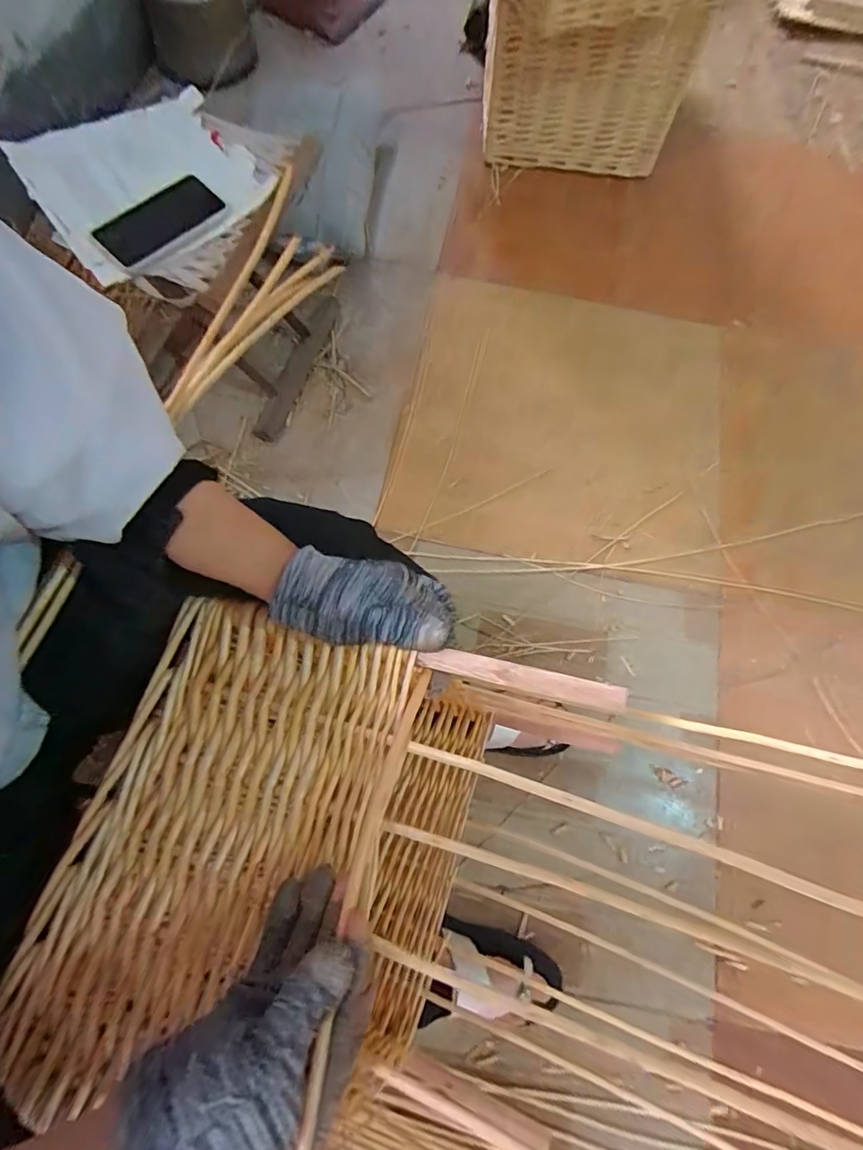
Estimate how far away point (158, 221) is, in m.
0.640
